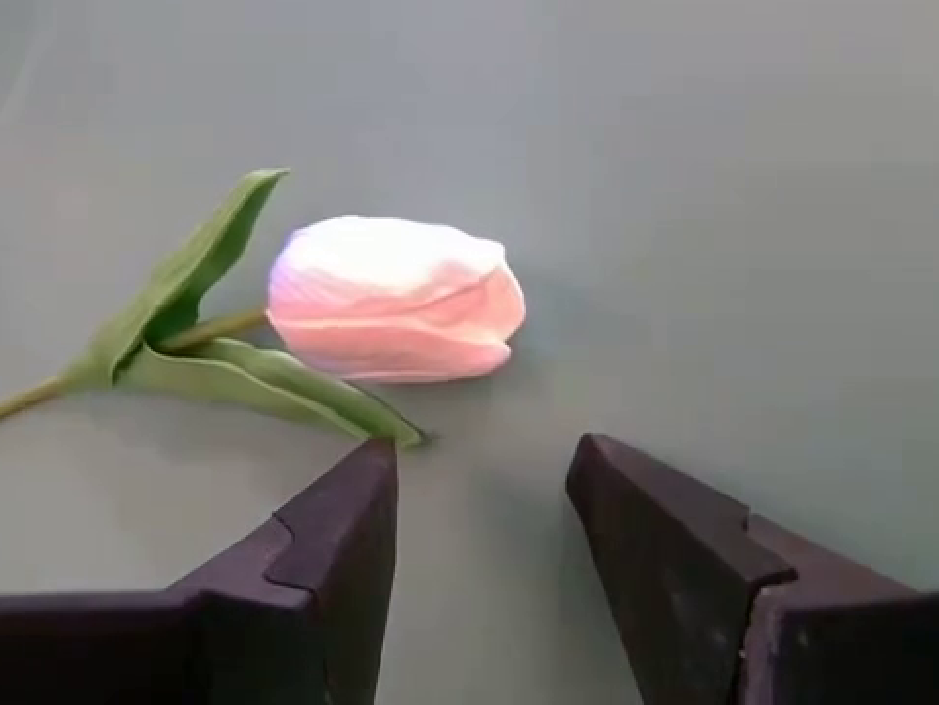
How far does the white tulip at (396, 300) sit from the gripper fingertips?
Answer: 3.4 centimetres
